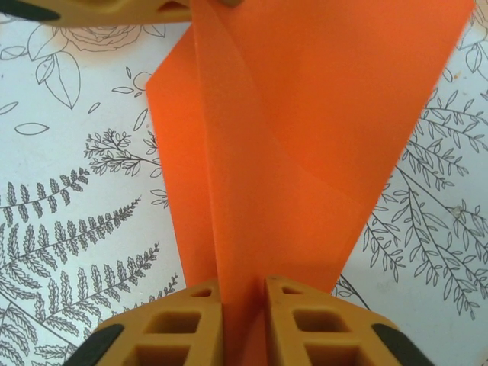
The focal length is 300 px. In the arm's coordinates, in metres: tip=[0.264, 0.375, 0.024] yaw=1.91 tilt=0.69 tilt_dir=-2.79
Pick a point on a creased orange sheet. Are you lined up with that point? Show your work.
Creased orange sheet: at (316, 87)
Spot straight below the gripper: (246, 291)
Gap right in the picture ≈ 0.027 m
Gap up in the picture ≈ 0.072 m
Picture right, in the arm's axes = (cos(yaw), sin(yaw)) = (cos(1.91), sin(1.91)) = (-0.333, 0.943)
Picture up, in the arm's axes = (-sin(yaw), cos(yaw)) = (-0.943, -0.333)
Move = gap right · picture right + gap up · picture up = 0.027 · (-0.333, 0.943) + 0.072 · (-0.943, -0.333) = (-0.077, 0.001) m
Goal = tip + move = (0.264, 0.375) + (-0.077, 0.001) = (0.187, 0.376) m
Length of the move = √((-0.077)² + 0.001²) = 0.077 m
Lined up (within 0.02 m)? 0.077 ≥ 0.02, so no
